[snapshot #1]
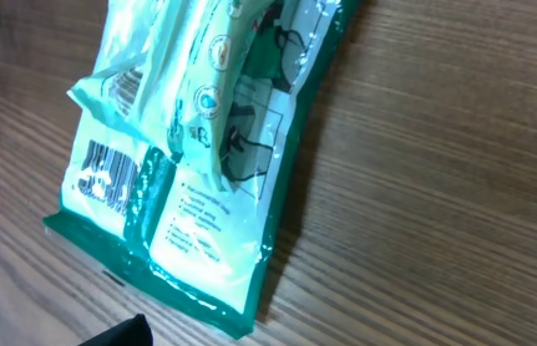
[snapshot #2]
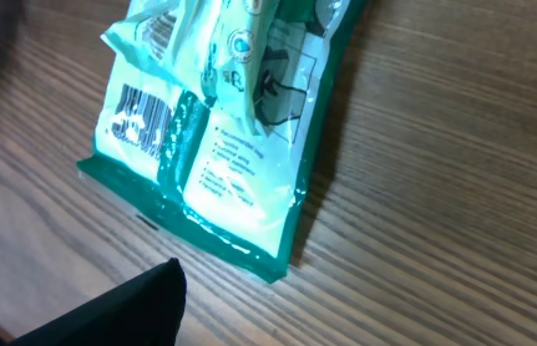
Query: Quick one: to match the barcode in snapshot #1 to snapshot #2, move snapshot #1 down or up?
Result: up
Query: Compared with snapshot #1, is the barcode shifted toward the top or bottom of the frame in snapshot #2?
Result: top
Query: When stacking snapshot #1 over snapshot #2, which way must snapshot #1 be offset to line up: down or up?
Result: up
